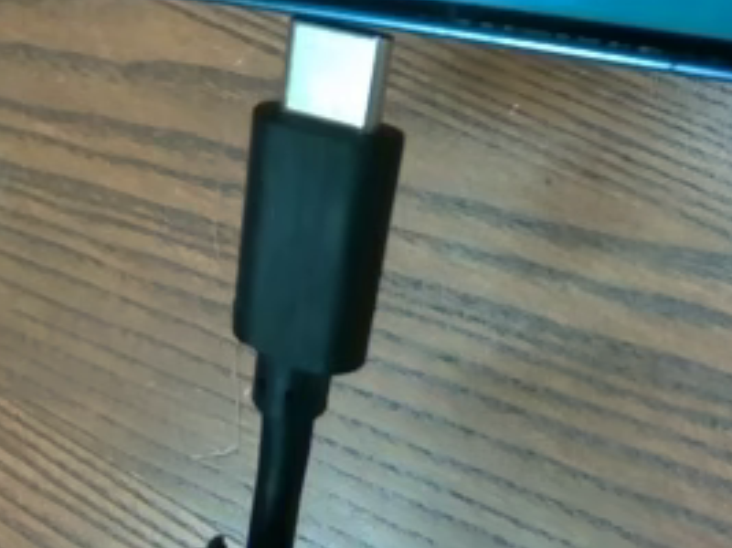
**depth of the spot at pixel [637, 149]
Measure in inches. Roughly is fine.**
roughly 8 inches

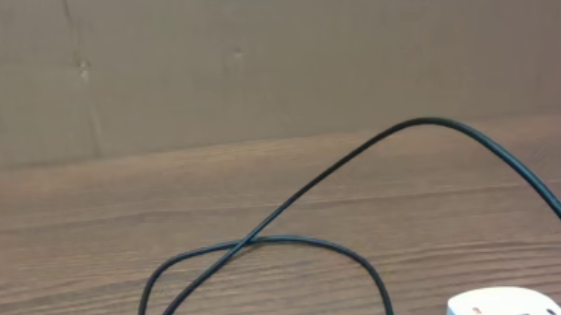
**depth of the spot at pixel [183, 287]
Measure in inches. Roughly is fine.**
roughly 15 inches

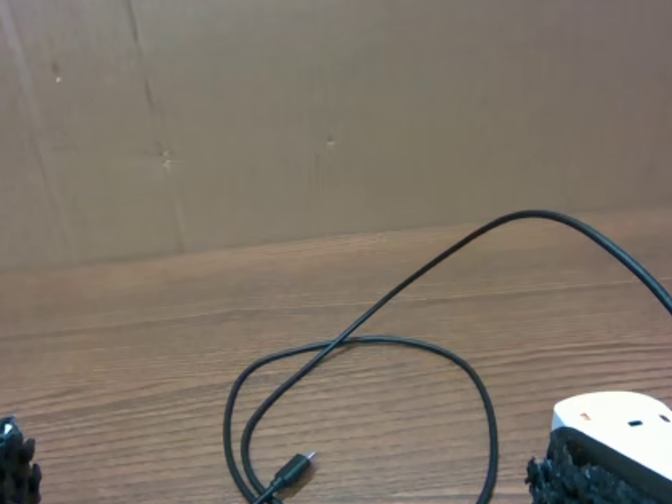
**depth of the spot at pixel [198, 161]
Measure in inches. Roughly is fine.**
roughly 24 inches

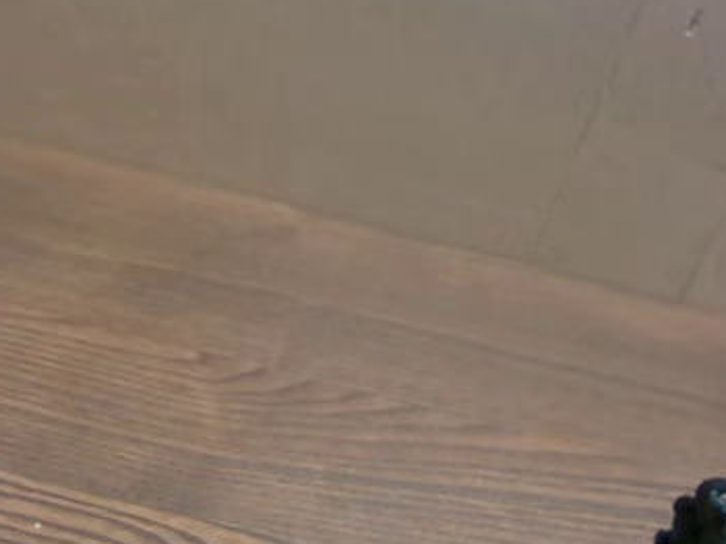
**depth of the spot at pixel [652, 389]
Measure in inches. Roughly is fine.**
roughly 19 inches

